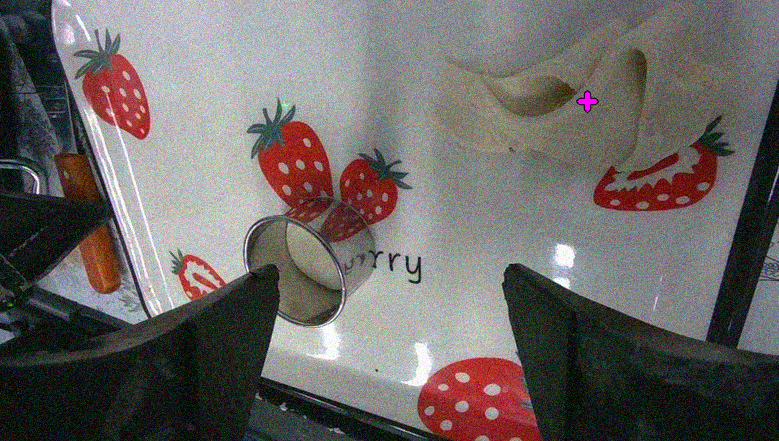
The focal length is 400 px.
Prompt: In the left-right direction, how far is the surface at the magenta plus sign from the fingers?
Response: 6.3 cm to the right

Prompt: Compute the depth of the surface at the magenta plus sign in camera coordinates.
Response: roughly 12.6 cm

